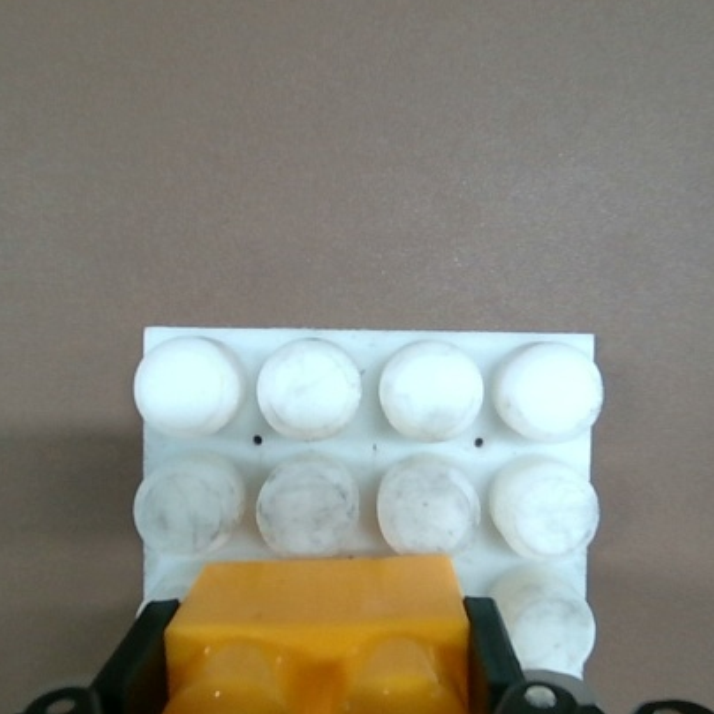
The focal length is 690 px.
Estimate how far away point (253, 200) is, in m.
0.195
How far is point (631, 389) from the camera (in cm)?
19.9
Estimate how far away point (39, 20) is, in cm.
19.2
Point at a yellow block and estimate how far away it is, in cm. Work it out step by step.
Position in the image: (308, 661)
Opposite edges: (168, 671), (465, 671)
Apparent size = 465 − 168 = 297 px
Real size ≈ 5.9 cm
Distance = focal length × real size ÷ apparent size = 690 × 5.9 ÷ 297 = 13.7 cm
